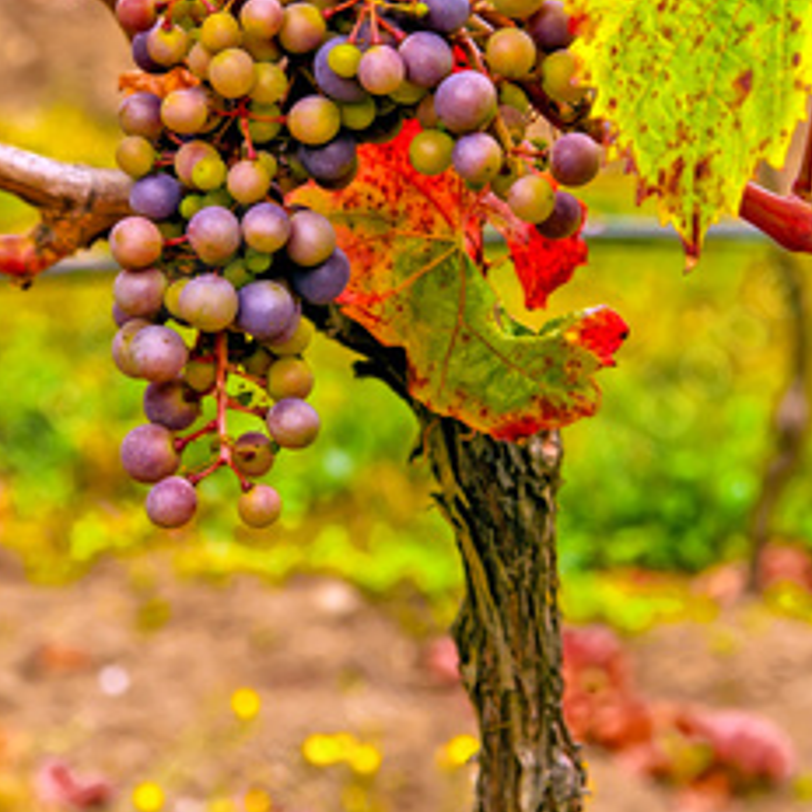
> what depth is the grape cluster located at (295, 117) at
~68.3 cm
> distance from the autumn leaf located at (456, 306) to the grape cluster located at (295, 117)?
~9.1 cm
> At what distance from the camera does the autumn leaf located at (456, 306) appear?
~74.9 cm
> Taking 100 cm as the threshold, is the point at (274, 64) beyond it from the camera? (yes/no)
no
